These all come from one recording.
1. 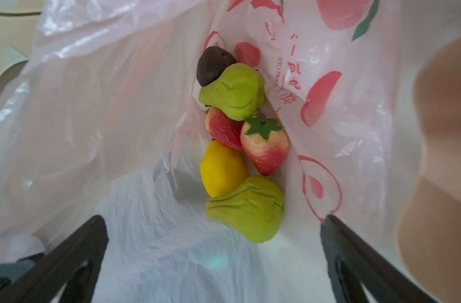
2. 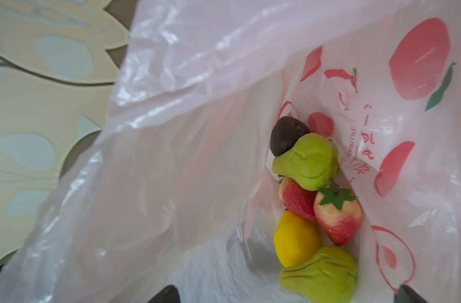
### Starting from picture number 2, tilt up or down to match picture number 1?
Down

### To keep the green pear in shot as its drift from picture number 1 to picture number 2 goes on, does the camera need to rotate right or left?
Right

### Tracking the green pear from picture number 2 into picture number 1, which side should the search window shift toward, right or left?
Left

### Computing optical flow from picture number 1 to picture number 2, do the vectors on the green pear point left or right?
Right

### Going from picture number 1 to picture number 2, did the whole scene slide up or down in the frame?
Down

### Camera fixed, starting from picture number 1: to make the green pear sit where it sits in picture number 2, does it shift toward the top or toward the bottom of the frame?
Toward the bottom

